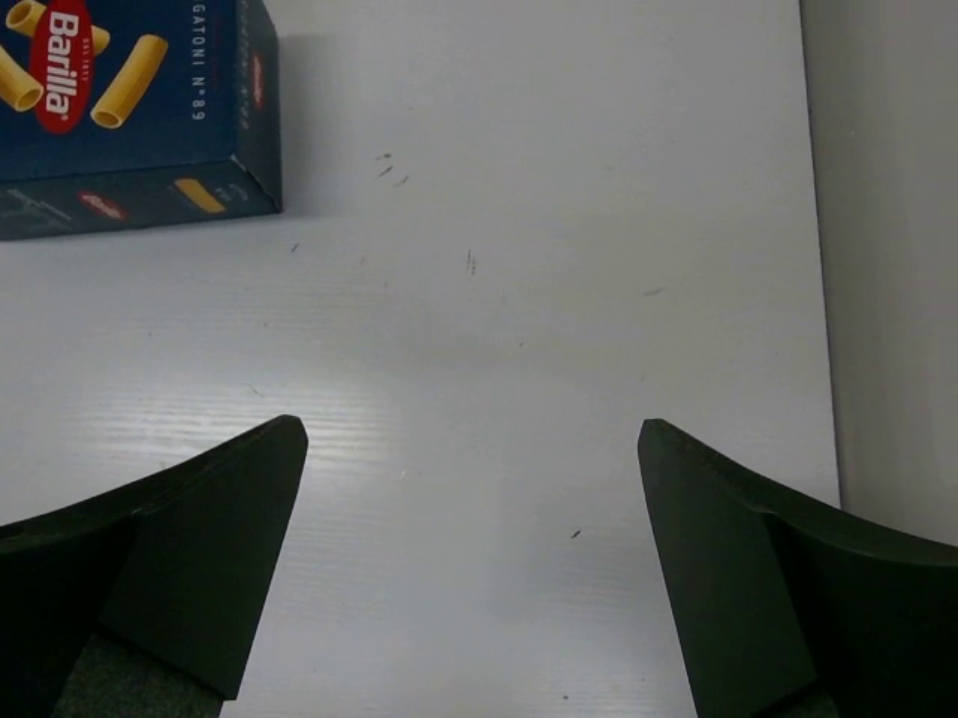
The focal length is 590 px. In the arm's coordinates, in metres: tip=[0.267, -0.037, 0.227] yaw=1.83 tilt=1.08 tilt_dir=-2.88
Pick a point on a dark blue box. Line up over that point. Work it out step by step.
Dark blue box: at (141, 103)
Where the gripper would land: (489, 459)
Offset right in the image ≈ -0.193 m
Offset up in the image ≈ 0.192 m
Image right, in the arm's axes = (cos(yaw), sin(yaw)) = (cos(1.83), sin(1.83)) = (-0.256, 0.967)
Image up, in the arm's axes = (-sin(yaw), cos(yaw)) = (-0.967, -0.256)
Move = offset right × image right + offset up × image up = -0.193 × (-0.256, 0.967) + 0.192 × (-0.967, -0.256) = (-0.136, -0.236) m
New position = tip + move = (0.267, -0.037) + (-0.136, -0.236) = (0.131, -0.273) m
Distance to move = √((-0.136)² + (-0.236)²) = 0.272 m
Already lined up (within 0.02 m)? 0.272 ≥ 0.02, so no
